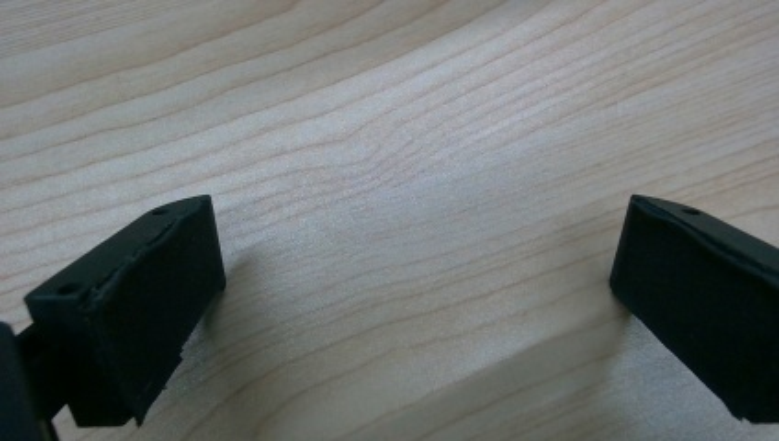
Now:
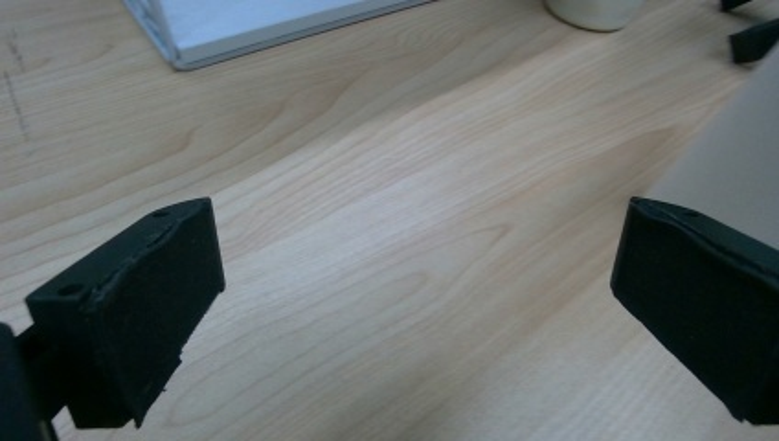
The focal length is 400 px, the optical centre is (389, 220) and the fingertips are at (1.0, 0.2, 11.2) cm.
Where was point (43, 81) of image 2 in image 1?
out of view
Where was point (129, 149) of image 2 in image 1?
[216, 3]
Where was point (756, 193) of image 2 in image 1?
out of view
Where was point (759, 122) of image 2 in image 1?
out of view
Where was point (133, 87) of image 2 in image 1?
out of view
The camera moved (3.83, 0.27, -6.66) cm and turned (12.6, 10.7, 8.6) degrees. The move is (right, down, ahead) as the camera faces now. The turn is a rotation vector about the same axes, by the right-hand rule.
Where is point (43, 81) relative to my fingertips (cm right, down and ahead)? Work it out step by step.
In image 1: out of view, so can't triangulate
Estimated depth ≈ 21.4 cm
Right of the camera ≈ -18.7 cm
Down from the camera ≈ -7.5 cm
From the fingertips = (right, down, depth) - fingertips = (-18.7, -7.5, 21.4) - (1.0, 0.2, 11.2) = (-19.7, -7.7, 10.2) cm
Between the fingers? no
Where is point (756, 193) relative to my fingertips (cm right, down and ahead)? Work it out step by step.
In image 1: out of view, so can't triangulate
Estimated depth ≈ 13.9 cm
Right of the camera ≈ 12.9 cm
Down from the camera ≈ -1.0 cm
From the fingertips = (right, down, depth) - fingertips = (12.9, -1.0, 13.9) - (1.0, 0.2, 11.2) = (11.9, -1.2, 2.7) cm
Between the fingers? no
